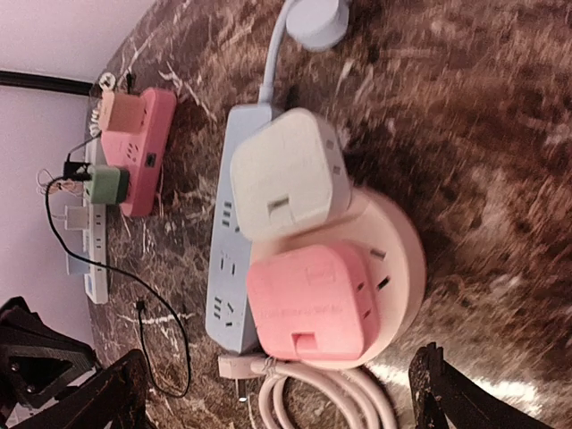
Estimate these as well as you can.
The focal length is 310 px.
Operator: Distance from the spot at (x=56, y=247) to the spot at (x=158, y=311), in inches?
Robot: 19.9
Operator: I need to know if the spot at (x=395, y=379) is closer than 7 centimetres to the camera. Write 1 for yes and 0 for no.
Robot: 0
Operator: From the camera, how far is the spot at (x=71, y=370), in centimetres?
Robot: 15.5
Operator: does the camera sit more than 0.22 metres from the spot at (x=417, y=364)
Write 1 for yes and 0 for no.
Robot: 0
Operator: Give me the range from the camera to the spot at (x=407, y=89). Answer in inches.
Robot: 5.8
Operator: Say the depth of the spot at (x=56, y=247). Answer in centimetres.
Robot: 63.5
